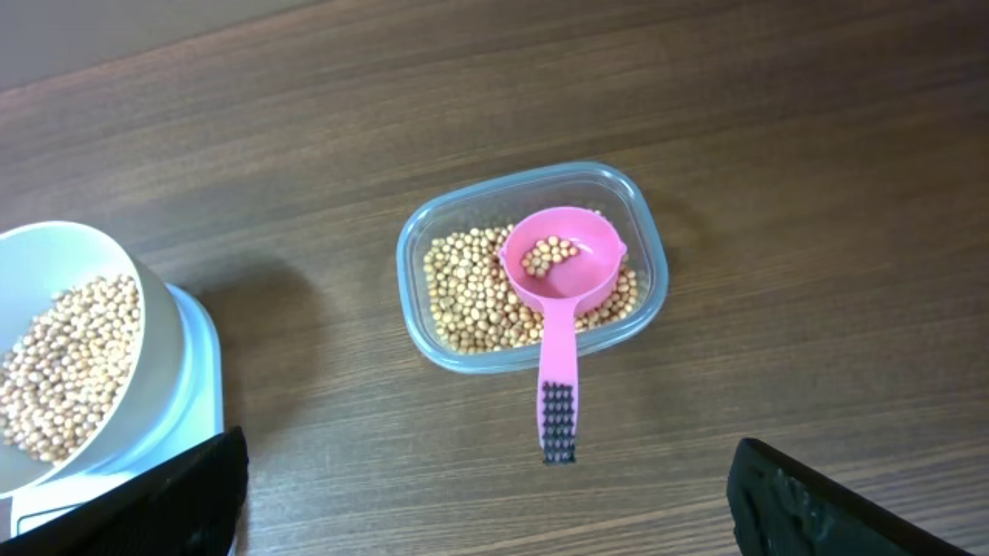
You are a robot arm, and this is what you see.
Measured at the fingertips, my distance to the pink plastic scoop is 0.260 meters.
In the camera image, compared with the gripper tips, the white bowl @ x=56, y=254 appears higher.
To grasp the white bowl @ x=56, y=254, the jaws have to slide left.
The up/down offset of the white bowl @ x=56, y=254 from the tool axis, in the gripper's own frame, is 0.055 meters down.
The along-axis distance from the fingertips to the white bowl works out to 0.241 meters.
